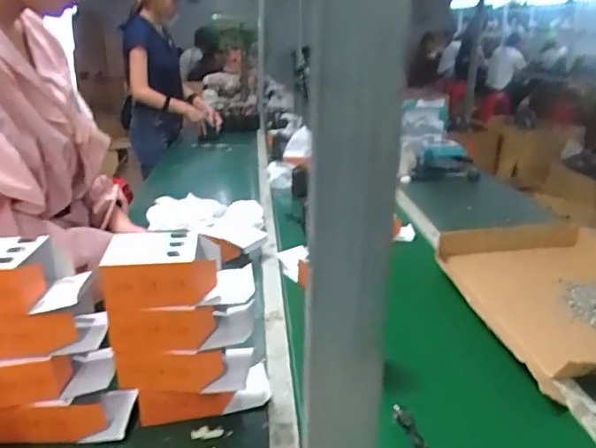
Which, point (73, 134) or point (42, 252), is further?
point (73, 134)

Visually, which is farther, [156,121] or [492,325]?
[156,121]

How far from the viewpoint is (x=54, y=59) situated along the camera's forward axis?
3.299 feet

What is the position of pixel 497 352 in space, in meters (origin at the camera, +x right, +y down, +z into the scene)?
(0.321, 0.207, 0.833)

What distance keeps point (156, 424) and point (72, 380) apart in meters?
0.130

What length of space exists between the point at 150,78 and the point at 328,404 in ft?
8.127

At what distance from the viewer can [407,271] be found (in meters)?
1.156

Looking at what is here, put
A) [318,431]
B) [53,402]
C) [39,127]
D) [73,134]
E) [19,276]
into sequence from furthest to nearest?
[73,134] → [39,127] → [53,402] → [19,276] → [318,431]

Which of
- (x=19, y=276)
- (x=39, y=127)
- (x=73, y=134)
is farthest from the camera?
(x=73, y=134)

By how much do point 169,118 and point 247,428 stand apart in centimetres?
192.5

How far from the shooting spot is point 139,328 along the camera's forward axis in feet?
2.184

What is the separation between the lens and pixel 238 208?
4.999 feet

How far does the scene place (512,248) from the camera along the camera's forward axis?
4.239 ft

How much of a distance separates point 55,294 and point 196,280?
0.202 metres

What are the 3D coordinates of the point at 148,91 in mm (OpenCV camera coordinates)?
(-753, -664, 2597)

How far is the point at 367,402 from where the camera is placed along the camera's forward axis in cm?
22.6

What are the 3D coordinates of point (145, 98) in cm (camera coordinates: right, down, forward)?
(-78.8, -64.6, 267.1)

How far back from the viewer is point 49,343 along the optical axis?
64.5 cm

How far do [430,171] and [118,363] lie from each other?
156.1cm

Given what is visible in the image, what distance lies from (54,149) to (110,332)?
328mm

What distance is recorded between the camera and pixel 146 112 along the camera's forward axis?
242.6 centimetres

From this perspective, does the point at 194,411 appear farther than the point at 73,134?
No

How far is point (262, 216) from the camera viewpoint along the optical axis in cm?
147.4
